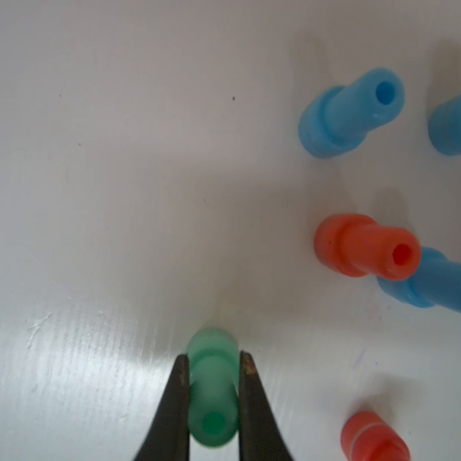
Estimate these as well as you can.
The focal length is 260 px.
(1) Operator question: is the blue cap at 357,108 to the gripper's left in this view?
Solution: No.
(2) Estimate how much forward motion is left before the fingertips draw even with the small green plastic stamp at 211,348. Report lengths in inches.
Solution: 0.6 in or so.
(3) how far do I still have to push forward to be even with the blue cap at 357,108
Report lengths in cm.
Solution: 4.1 cm in the pointing direction.
